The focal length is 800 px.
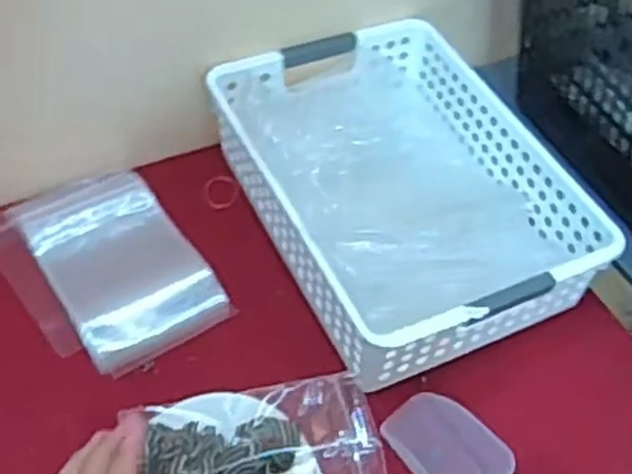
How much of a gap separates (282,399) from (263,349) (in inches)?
3.10

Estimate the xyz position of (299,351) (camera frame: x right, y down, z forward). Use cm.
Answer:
(-1.1, 8.3, 57.0)

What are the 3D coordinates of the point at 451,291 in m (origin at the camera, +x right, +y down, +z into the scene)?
(0.096, 0.039, 0.558)

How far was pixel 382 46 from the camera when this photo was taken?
2.346 ft

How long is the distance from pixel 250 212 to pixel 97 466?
0.30 meters

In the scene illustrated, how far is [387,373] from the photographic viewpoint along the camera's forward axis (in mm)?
539

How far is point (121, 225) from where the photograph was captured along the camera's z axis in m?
0.64

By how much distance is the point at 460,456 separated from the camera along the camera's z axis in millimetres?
509

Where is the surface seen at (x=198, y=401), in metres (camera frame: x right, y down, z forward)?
(-0.072, 0.103, 0.500)

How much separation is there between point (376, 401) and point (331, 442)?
82mm

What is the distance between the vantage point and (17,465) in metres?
0.52

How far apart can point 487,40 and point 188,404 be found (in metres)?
0.47

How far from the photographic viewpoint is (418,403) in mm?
529

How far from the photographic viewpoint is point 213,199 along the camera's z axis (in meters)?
0.67

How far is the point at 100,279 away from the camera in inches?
23.99

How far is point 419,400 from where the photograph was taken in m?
0.53

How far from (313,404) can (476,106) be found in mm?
308
